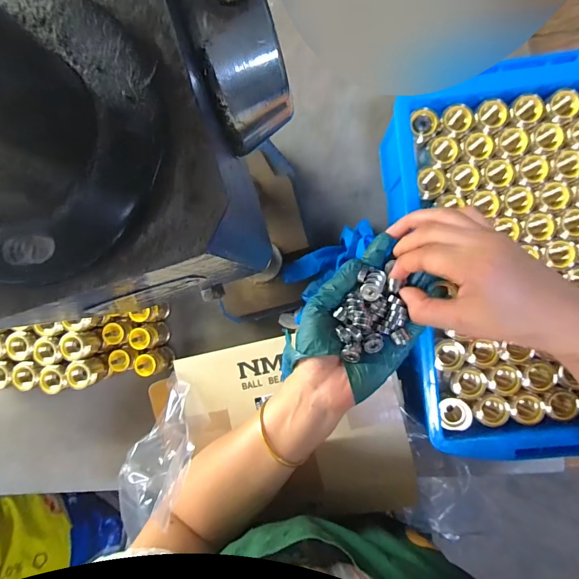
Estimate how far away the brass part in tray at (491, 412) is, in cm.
34.0
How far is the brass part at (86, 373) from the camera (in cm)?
40.2
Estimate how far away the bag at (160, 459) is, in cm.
37.5
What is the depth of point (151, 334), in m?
0.420
